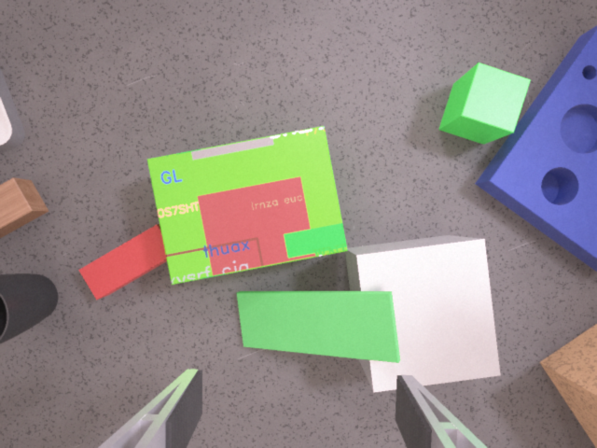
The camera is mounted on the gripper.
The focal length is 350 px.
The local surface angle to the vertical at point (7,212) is 90 degrees.
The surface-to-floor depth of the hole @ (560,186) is 2.2 cm.
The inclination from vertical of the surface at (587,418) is 0 degrees.
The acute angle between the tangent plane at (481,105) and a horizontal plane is 0 degrees.
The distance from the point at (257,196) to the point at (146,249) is 10.8 cm.
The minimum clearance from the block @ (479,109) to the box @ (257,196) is 10.7 cm.
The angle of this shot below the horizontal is 89 degrees.
